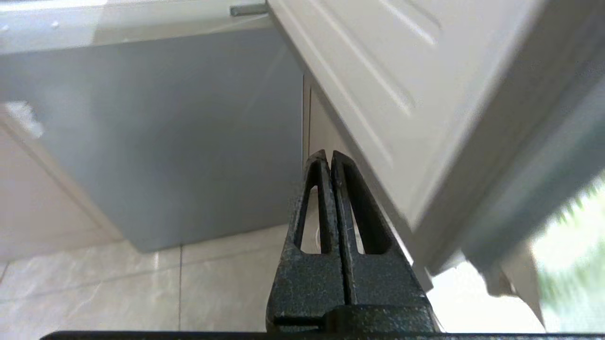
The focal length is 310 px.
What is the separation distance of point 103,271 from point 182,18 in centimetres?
93.6

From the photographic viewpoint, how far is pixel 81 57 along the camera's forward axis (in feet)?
1.862

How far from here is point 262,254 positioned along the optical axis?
1118mm

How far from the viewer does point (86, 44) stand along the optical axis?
55.7cm

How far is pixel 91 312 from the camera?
0.986 metres

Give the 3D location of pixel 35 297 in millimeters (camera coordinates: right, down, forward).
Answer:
(-903, 428, 1011)

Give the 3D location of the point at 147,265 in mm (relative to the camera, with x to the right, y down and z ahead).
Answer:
(-564, 342, 1089)

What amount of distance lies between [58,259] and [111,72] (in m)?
0.888

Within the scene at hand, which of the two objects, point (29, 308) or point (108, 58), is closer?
point (108, 58)

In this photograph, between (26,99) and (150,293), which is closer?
(26,99)

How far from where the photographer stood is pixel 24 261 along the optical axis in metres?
1.090

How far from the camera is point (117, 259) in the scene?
110.4cm

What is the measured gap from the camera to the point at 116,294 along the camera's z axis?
1023 mm

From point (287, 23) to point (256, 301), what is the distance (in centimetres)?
86.5

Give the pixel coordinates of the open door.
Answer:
(378,76)

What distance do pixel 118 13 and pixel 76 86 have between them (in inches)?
6.55

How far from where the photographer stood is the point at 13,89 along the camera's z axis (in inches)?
22.86
